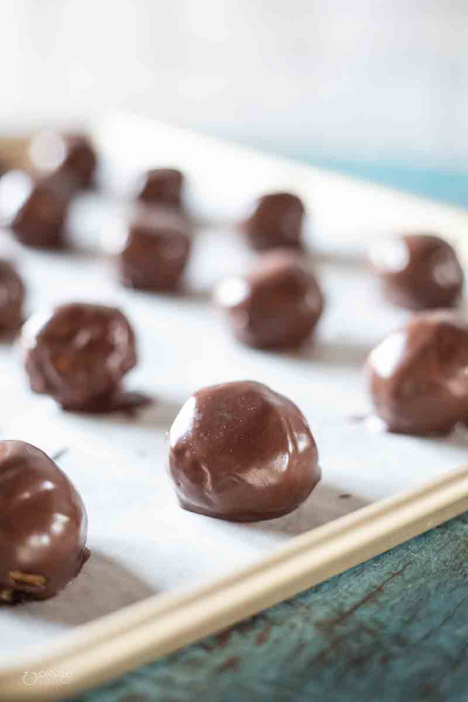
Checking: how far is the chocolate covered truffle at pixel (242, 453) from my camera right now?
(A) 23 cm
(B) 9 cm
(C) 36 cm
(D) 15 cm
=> C
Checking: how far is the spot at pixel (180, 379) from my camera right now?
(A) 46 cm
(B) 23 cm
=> A
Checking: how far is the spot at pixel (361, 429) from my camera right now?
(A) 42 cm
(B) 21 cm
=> A
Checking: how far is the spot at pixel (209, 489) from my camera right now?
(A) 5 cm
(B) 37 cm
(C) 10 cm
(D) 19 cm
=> B
